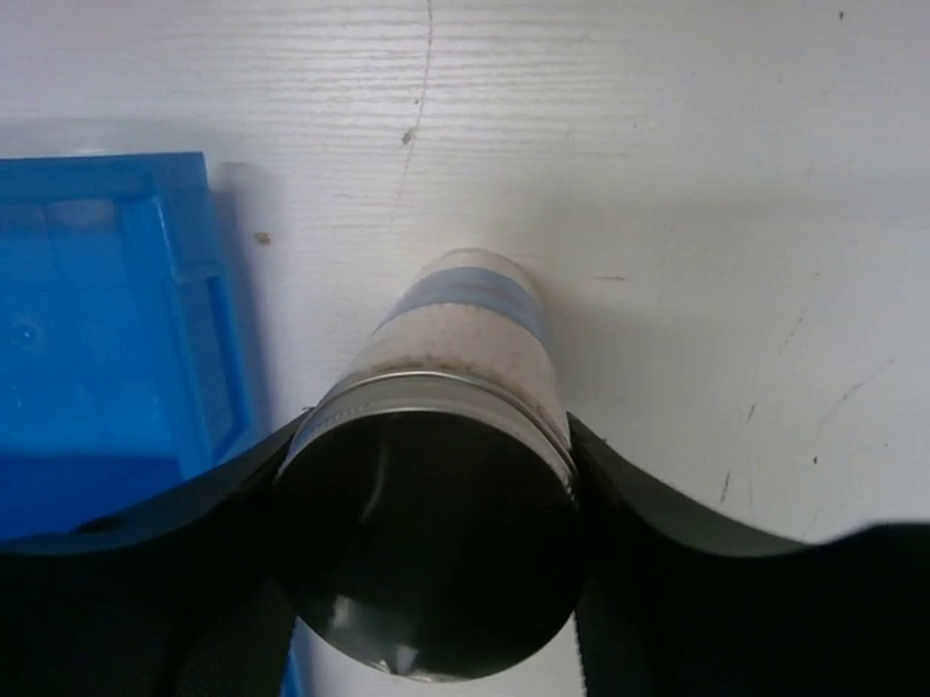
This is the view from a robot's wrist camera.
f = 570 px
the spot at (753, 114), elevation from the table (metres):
0.000
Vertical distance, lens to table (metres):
0.232
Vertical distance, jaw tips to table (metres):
0.098
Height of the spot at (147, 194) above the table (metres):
0.057
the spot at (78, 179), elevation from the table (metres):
0.074
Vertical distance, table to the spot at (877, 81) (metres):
0.000
